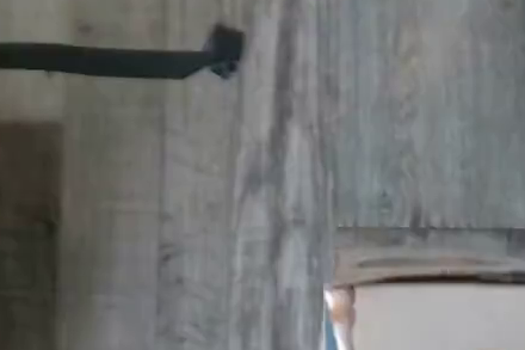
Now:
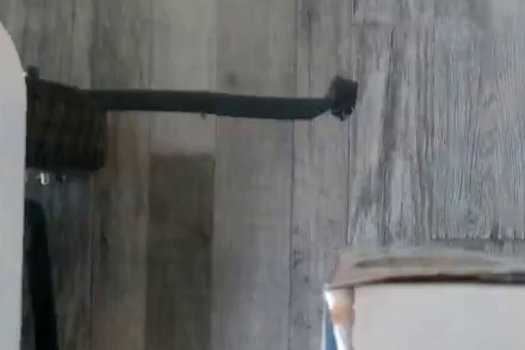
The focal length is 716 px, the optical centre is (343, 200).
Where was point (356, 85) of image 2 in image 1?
[241, 35]
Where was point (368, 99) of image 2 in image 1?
[256, 53]
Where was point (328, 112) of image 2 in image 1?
[207, 70]
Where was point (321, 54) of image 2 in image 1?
out of view
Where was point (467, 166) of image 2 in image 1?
[380, 137]
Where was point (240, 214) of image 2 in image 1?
[95, 197]
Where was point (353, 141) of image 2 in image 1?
[238, 105]
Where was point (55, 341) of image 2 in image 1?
out of view
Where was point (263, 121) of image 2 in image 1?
[125, 80]
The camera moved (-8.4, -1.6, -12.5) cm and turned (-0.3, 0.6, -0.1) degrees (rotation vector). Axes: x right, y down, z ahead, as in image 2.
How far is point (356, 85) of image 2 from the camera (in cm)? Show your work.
Match in image 1: (241, 35)
Lens distortion: small
Without the rotation = (241, 35) rotated by (0.3, -0.6, 0.1) degrees = (234, 31)
Disparity in x = 234 − 356 = -122 px
Pixels from centre = 234 − 343 = -109 px
Depth = (focal length × move right − pixels from centre × move ahead) ÷ disparity = (716 × (-8.4) − (-109) × (-12.5)) ÷ (-122) = (-6014.4 − 1362.5) ÷ (-122) = -7376.9 ÷ (-122) = 60.5 cm
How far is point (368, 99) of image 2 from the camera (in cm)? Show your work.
Match in image 1: (256, 53)
Lens distortion: small
Without the rotation = (256, 53) rotated by (0.3, -0.6, 0.1) degrees = (249, 49)
Disparity in x = 249 − 368 = -119 px
Pixels from centre = 249 − 343 = -94 px
Depth = (focal length × move right − pixels from centre × move ahead) ÷ disparity = (716 × (-8.4) − (-94) × (-12.5)) ÷ (-119) = (-6014.4 − 1175) ÷ (-119) = -7189.4 ÷ (-119) = 60.4 cm
